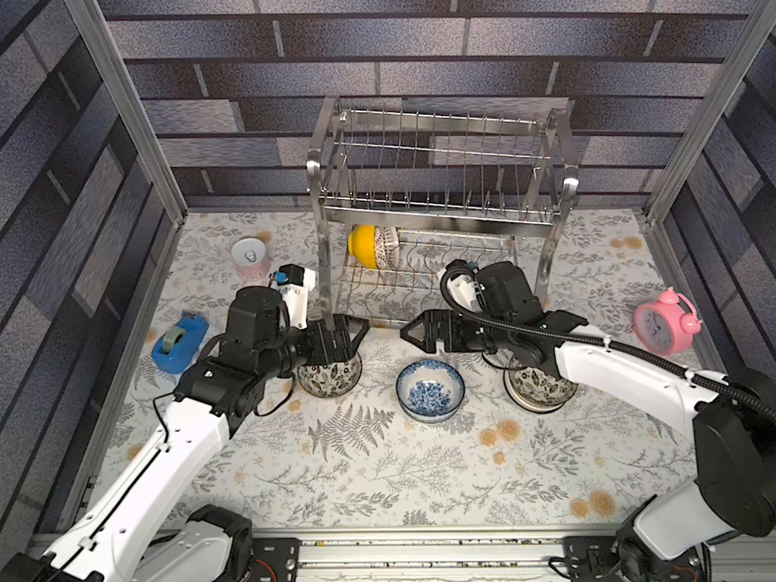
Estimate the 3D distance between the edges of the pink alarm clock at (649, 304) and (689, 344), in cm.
9.8
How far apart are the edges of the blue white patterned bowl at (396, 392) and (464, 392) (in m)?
0.12
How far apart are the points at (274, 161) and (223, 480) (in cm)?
68.1
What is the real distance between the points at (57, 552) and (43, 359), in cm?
47.9
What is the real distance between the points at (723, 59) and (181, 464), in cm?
114.2
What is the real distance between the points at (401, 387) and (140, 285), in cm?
64.2
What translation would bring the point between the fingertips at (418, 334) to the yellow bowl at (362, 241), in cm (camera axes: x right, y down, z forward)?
-10.6, -16.4, 17.7
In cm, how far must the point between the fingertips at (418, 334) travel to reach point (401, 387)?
10.8
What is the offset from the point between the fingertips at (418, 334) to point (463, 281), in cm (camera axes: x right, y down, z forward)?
6.9, -9.3, -5.6
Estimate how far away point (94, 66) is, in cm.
93.7
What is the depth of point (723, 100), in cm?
100.6
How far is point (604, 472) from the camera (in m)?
0.85
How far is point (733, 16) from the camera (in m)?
0.91
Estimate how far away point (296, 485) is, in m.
0.83
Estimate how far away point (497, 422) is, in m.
0.90
